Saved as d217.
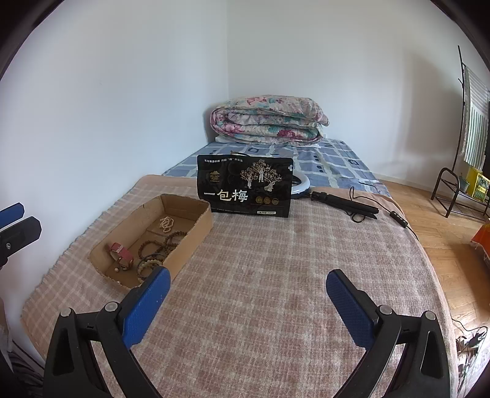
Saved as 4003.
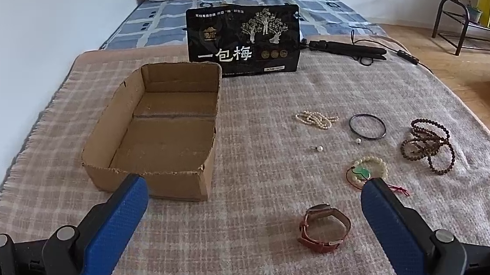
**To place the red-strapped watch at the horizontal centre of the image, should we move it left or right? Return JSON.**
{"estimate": "left"}

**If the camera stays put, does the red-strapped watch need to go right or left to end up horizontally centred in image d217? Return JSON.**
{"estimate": "right"}

